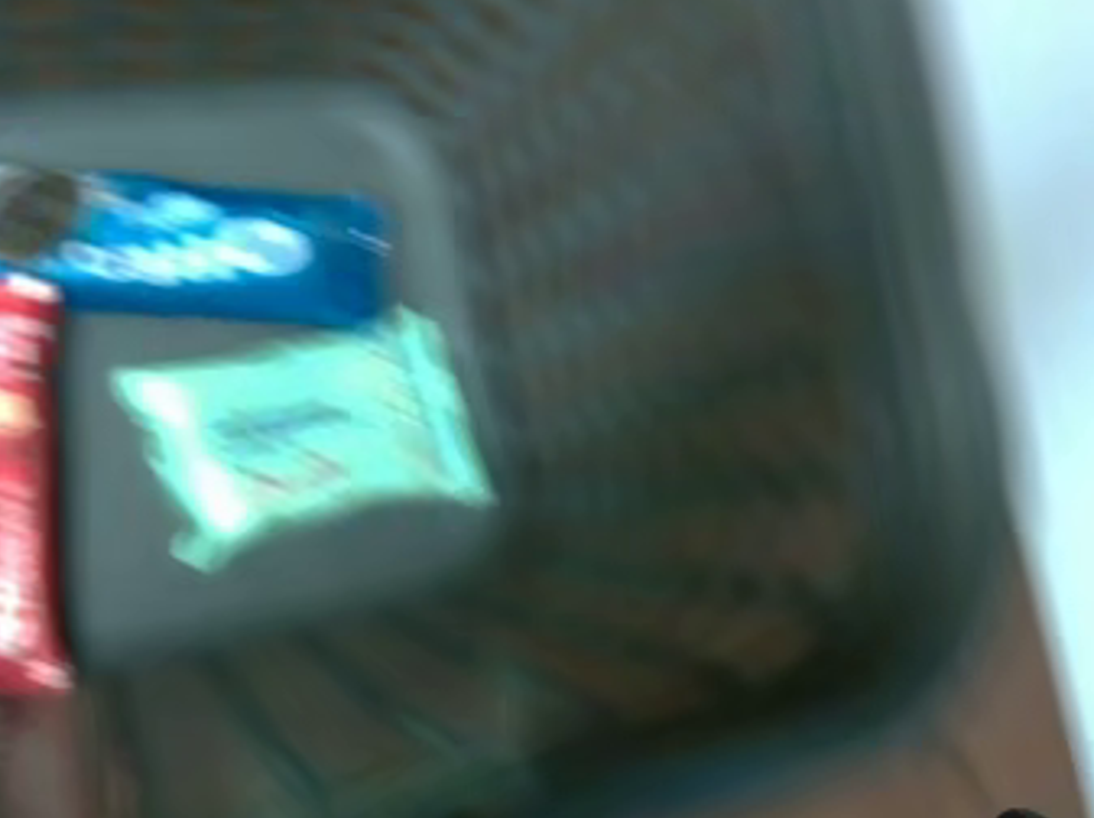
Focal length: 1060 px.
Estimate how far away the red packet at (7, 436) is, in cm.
39.8
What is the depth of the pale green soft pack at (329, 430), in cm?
44.8
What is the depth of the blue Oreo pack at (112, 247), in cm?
42.1
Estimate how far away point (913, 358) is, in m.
0.263
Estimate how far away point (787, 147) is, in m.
0.285
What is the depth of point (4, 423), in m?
0.395
